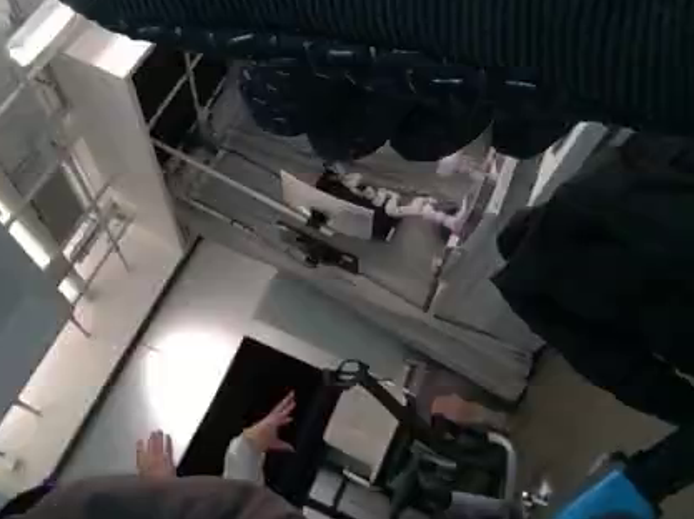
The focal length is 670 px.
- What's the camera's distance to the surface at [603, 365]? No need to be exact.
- 40 inches
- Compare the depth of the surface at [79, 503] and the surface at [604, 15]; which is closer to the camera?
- The surface at [604, 15]
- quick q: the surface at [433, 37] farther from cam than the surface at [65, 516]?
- No
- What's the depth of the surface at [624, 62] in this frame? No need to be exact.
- 3 inches
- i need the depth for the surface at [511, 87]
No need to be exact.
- 3 inches
